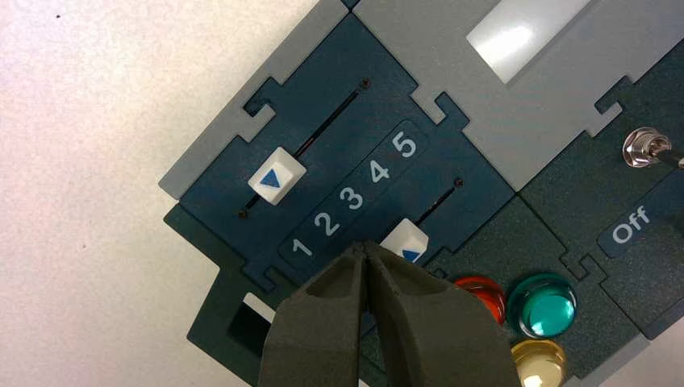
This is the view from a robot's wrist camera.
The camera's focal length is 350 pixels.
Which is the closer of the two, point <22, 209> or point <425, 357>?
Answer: point <425, 357>
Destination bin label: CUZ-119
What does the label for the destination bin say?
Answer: CUZ-119
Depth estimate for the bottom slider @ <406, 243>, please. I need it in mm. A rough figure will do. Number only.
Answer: 142
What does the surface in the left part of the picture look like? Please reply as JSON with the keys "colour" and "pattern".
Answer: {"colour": "off-white", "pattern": "mostly plain with a few small specks"}
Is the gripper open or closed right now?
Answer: The gripper looks closed, with its fingers together at the tips.
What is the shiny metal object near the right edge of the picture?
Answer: A toggle switch
